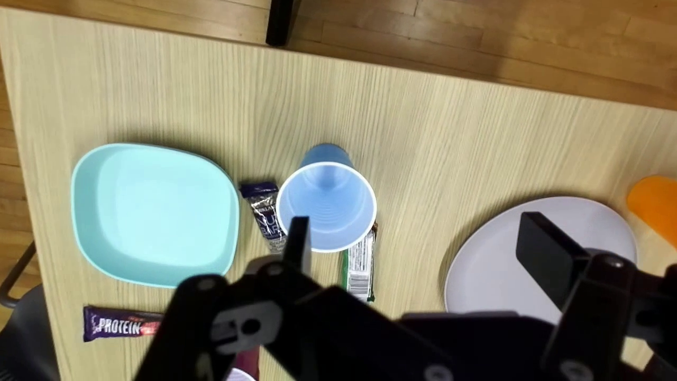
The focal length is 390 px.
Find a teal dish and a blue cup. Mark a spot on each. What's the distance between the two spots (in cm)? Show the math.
Teal dish: at (156, 205), depth: about 47.3 cm
Blue cup: at (328, 194), depth: about 46.3 cm
Gap across the image: about 21.1 cm
Depth gap = 47.3 - 46.3 = 1.0 cm
Distance = sqrt(gap across the image^2 + depth gap^2) = sqrt(21.1^2 + 1.0^2) = 21.1 cm
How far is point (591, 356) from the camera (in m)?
0.072
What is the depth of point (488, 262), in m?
0.526
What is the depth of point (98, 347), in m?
0.562
